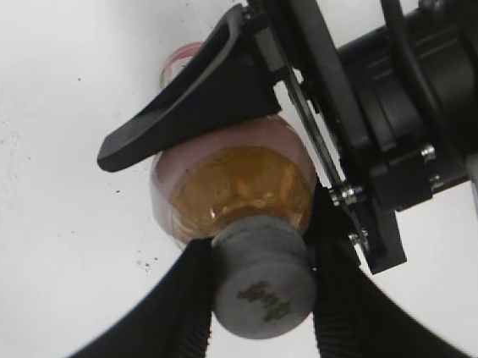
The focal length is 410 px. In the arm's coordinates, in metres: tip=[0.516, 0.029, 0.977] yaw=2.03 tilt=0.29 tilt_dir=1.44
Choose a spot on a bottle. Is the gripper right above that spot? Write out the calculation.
Bottle: at (230, 182)
Where the gripper would land: (265, 274)
Offset right in the picture ~ -0.005 m
Offset up in the picture ~ 0.018 m
Picture right, in the arm's axes = (cos(yaw), sin(yaw)) = (cos(2.03), sin(2.03)) = (-0.443, 0.896)
Picture up, in the arm's axes = (-sin(yaw), cos(yaw)) = (-0.896, -0.443)
Move = offset right * picture right + offset up * picture up = -0.005 * (-0.443, 0.896) + 0.018 * (-0.896, -0.443) = (-0.014, -0.012) m
New position = tip + move = (0.516, 0.029) + (-0.014, -0.012) = (0.502, 0.017) m
Distance to move = sqrt((-0.014)**2 + (-0.012)**2) = 0.018 m
Lined up (within 0.02 m)? 0.018 < 0.02, so yes
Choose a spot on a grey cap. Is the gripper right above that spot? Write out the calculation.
Grey cap: at (262, 283)
Where the gripper would land: (265, 274)
Offset right in the picture ~ -0.005 m
Offset up in the picture ~ 0.012 m, after correcting for the viewing angle (in raw pixels, the point is below the landing spot)
Picture right, in the arm's axes = (cos(yaw), sin(yaw)) = (cos(2.03), sin(2.03)) = (-0.443, 0.896)
Picture up, in the arm's axes = (-sin(yaw), cos(yaw)) = (-0.896, -0.443)
Move = offset right * picture right + offset up * picture up = -0.005 * (-0.443, 0.896) + 0.012 * (-0.896, -0.443) = (-0.009, -0.010) m
New position = tip + move = (0.516, 0.029) + (-0.009, -0.010) = (0.507, 0.019) m
Distance to move = sqrt((-0.009)**2 + (-0.010)**2) = 0.013 m
Lined up (within 0.02 m)? 0.013 < 0.02, so yes
